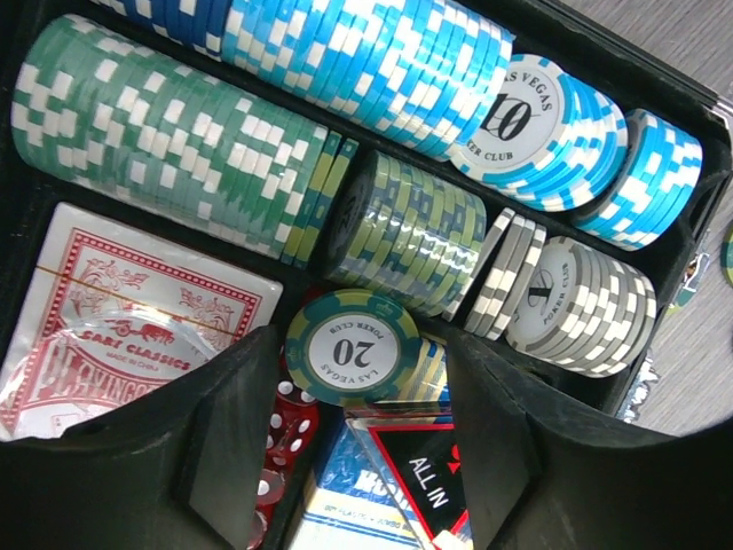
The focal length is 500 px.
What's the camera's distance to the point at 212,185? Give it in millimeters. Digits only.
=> 118
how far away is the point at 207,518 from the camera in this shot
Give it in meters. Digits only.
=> 0.083
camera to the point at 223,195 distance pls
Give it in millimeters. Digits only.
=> 120
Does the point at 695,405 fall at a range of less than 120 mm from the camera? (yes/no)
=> No.
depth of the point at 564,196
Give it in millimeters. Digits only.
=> 146
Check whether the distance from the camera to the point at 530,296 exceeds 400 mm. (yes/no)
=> No.
